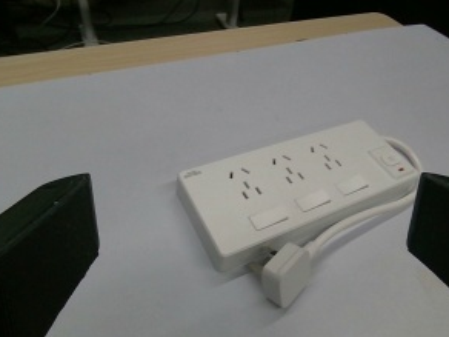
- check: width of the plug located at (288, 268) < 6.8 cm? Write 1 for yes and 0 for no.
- 1
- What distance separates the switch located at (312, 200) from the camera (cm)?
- It's about 27.5 cm away.
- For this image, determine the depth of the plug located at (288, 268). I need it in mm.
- 224 mm from the camera.
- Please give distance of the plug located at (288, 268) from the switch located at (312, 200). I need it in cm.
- Just about 7.2 cm.
